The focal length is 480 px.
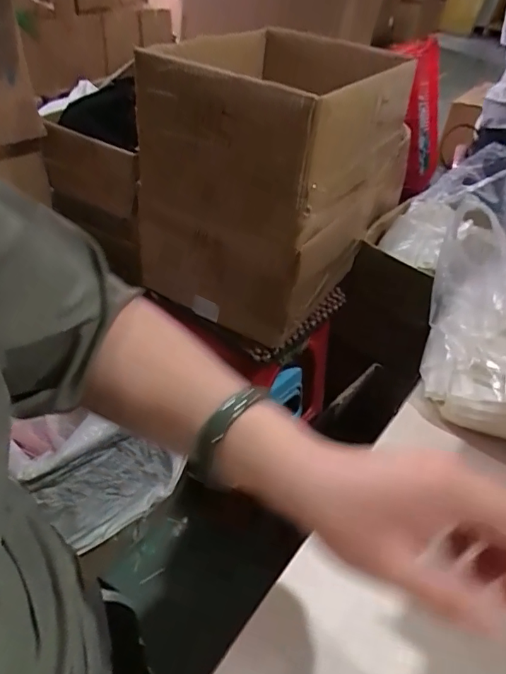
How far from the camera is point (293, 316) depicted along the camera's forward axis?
0.79 m

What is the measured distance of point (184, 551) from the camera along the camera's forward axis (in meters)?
1.03

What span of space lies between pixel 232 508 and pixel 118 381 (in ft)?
2.59

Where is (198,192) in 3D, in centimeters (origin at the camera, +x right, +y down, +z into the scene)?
(-8.7, -22.9, 76.3)

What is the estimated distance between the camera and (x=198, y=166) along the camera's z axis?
742mm

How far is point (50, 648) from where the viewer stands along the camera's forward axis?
0.30 meters

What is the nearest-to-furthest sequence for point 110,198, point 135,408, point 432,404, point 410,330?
1. point 135,408
2. point 432,404
3. point 410,330
4. point 110,198

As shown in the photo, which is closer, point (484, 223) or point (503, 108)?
point (484, 223)

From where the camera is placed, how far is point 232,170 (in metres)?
0.70

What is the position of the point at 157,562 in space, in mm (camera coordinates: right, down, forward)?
(-202, 478, 1022)

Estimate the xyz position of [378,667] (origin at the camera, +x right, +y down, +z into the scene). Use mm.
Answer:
(90, 238, 347)

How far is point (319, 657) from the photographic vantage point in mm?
349

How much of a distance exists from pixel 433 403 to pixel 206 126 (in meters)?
0.49

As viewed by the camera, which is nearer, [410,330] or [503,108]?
[410,330]

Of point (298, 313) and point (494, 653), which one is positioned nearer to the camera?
point (494, 653)

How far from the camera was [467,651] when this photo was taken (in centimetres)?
35.5

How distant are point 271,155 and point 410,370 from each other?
0.56m

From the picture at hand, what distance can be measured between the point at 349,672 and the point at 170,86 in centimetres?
73.4

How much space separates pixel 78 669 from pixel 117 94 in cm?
101.4

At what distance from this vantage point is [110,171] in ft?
3.31

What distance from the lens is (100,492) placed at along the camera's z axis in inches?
30.81

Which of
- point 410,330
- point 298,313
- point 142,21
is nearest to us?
point 298,313

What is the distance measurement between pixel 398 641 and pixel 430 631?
0.083 ft
